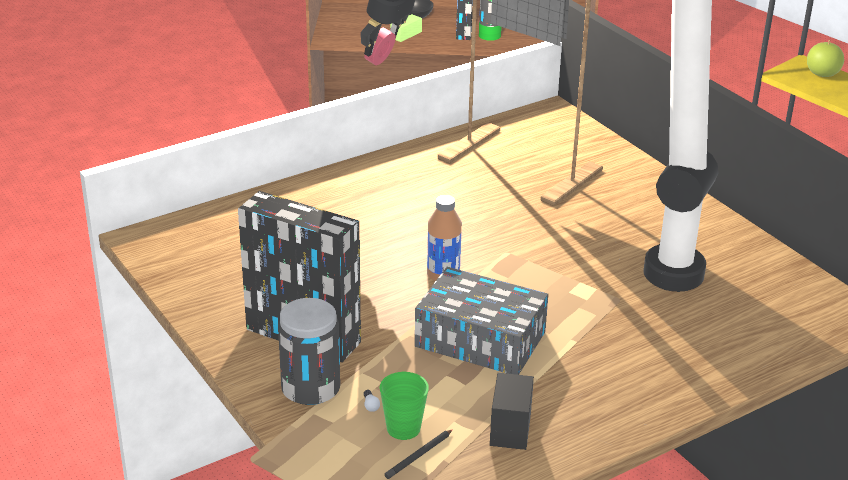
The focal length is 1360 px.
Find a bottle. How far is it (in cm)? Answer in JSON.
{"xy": [443, 237], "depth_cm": 215.6}
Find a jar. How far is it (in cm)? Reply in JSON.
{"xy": [309, 351], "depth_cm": 188.5}
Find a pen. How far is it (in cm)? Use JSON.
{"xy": [417, 454], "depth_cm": 185.2}
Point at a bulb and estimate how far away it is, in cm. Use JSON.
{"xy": [371, 401], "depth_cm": 192.4}
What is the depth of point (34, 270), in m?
3.258
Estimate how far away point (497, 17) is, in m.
2.387
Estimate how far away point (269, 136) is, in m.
2.403
